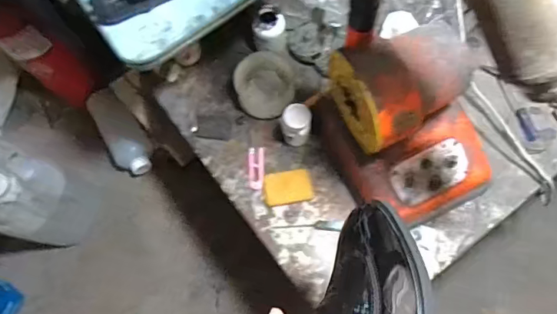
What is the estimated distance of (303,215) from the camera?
68.9 centimetres

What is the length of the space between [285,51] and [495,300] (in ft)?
2.280

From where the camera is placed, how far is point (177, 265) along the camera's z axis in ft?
3.493

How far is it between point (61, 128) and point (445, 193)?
970 millimetres

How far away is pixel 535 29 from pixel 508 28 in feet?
0.056

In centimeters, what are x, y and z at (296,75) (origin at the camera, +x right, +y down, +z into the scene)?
(3.0, -13.4, 75.2)

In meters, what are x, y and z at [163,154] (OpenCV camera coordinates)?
(-0.270, -0.006, 1.096)

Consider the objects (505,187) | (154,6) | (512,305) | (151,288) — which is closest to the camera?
(154,6)

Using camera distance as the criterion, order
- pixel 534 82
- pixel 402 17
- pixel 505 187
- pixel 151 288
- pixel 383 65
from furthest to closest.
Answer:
pixel 151 288, pixel 402 17, pixel 505 187, pixel 383 65, pixel 534 82

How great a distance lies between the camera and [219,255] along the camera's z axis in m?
1.064

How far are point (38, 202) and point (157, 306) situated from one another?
0.342m

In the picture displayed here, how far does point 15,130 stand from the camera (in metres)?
1.155

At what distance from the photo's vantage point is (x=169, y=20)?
581 millimetres

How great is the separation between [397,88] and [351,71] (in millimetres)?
56

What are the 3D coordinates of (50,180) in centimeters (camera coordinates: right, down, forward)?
(-43.6, 4.5, 90.4)

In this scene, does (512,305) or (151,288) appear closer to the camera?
(512,305)

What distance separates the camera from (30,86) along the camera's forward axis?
45.58 inches

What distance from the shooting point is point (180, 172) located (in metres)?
1.092

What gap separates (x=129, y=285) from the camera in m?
1.050

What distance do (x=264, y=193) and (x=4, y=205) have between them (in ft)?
1.572

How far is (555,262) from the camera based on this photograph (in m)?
0.948

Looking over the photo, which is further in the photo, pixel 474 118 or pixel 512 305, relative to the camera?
pixel 512 305
